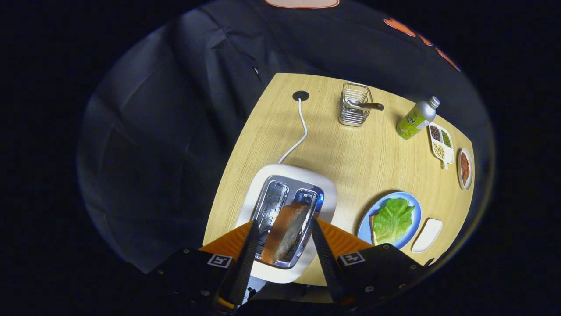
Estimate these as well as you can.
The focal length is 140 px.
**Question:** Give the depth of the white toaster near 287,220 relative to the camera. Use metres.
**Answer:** 0.14 metres.

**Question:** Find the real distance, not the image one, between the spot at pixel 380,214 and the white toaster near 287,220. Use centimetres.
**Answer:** 28 centimetres.

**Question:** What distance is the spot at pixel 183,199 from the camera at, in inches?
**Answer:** 20 inches.

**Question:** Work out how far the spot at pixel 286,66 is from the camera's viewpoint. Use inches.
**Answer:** 26 inches.

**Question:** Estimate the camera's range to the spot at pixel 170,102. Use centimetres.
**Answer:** 39 centimetres.

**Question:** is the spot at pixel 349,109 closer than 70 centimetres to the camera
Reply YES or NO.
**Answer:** YES.

